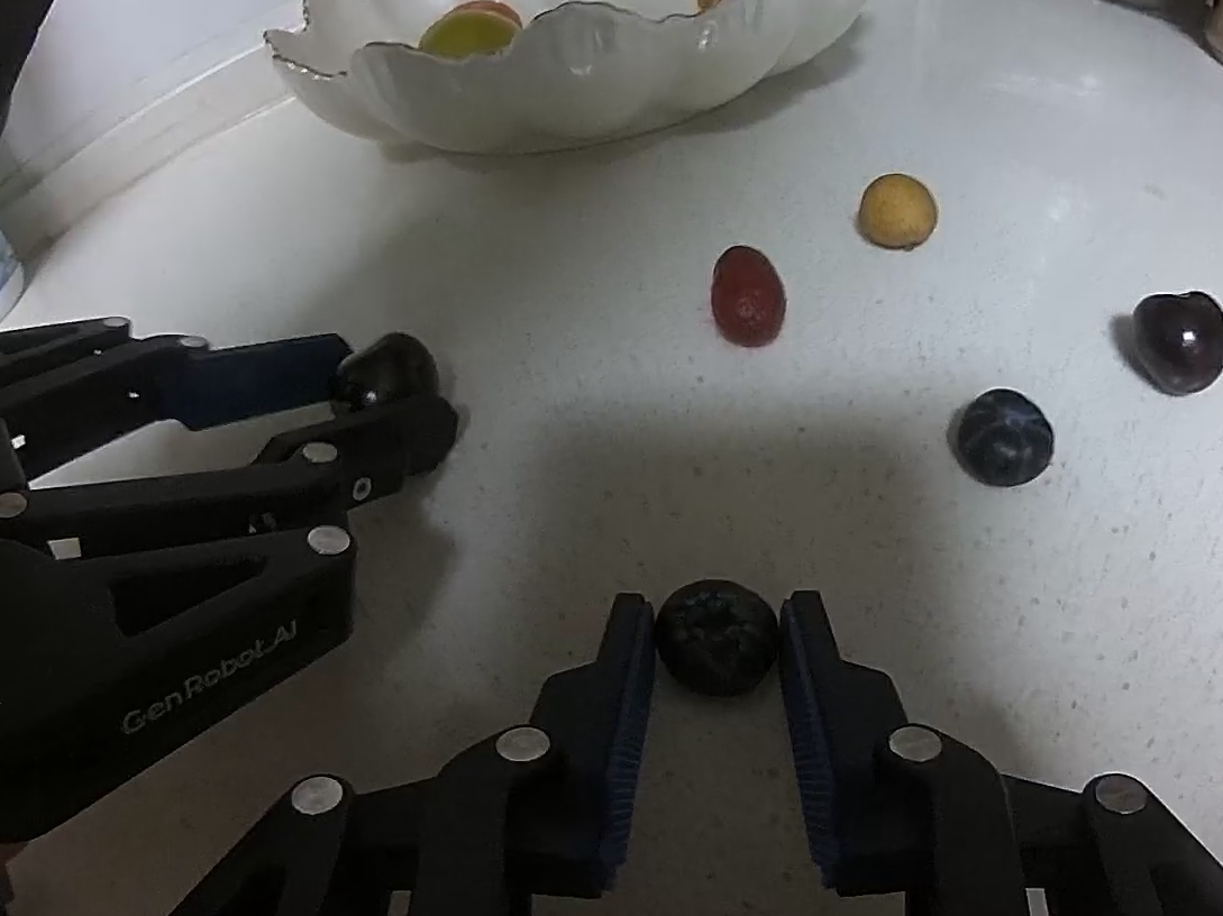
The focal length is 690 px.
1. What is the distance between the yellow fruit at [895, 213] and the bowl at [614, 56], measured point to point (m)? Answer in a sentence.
From the yellow fruit at [895, 213] to the bowl at [614, 56] it is 0.096 m.
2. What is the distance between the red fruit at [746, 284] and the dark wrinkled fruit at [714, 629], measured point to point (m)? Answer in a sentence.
From the red fruit at [746, 284] to the dark wrinkled fruit at [714, 629] it is 0.090 m.
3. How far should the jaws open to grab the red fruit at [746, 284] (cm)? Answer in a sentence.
The width across the red fruit at [746, 284] works out to 1.8 cm.
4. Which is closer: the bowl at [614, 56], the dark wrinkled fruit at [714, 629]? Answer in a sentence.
Between the dark wrinkled fruit at [714, 629] and the bowl at [614, 56], the nearer to the camera turns out to be the dark wrinkled fruit.
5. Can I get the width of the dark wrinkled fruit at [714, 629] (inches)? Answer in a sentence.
Edge to edge, the dark wrinkled fruit at [714, 629] spans 0.9 in.
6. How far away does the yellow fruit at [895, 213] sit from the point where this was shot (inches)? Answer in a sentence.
Looking through the camera, the yellow fruit at [895, 213] is about 7.4 in away.
